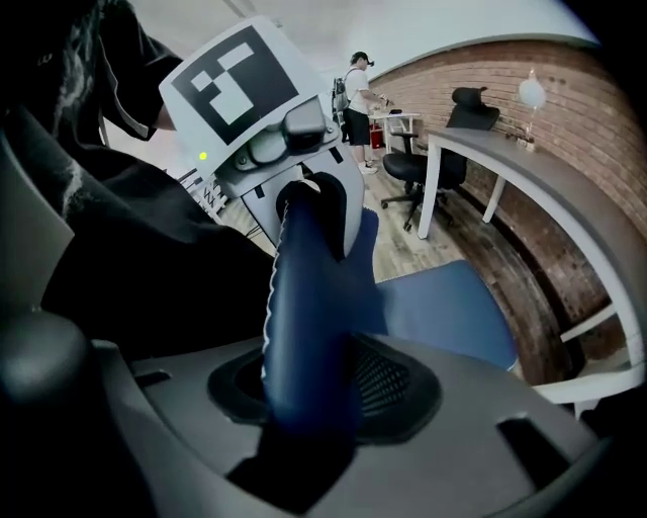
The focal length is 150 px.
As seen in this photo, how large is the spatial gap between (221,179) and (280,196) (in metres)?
0.056

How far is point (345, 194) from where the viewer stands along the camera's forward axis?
138mm

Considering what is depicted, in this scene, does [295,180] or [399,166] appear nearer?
[295,180]

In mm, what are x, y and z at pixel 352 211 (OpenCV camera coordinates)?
(27, -44, 145)

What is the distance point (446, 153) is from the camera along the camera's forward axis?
66.8 centimetres

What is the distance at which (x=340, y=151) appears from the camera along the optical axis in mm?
124

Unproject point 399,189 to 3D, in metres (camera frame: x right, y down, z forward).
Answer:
(0.838, -0.748, 1.524)

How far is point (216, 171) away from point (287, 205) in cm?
7.3

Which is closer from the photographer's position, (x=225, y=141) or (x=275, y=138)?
(x=225, y=141)

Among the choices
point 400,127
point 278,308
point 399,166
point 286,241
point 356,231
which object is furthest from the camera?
point 400,127

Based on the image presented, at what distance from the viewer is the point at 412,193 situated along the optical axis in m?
1.180

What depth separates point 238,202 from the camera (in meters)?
2.643

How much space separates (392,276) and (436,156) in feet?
2.421

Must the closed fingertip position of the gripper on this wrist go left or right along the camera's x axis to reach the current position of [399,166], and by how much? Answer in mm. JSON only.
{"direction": "right", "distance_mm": 522}

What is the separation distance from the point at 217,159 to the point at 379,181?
6.667 feet

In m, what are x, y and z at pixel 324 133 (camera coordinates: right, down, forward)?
(-0.001, -0.096, 0.100)

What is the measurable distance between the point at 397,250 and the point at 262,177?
108.5 centimetres

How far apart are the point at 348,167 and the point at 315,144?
3.7 cm

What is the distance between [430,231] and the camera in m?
1.052

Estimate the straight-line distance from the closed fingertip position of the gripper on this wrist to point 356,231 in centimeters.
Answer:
10.0

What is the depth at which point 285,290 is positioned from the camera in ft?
0.249

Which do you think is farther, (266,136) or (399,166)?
(399,166)

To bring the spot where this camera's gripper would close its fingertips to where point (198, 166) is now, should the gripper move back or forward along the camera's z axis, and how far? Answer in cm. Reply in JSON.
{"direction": "back", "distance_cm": 2.1}

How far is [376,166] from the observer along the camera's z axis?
6.839ft

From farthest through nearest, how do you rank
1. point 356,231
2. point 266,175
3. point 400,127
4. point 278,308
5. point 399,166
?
point 400,127 > point 399,166 > point 356,231 > point 266,175 > point 278,308

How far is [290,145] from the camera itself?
4.16 inches

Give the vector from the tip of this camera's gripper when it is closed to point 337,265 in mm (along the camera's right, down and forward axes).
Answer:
(19, -44, 43)
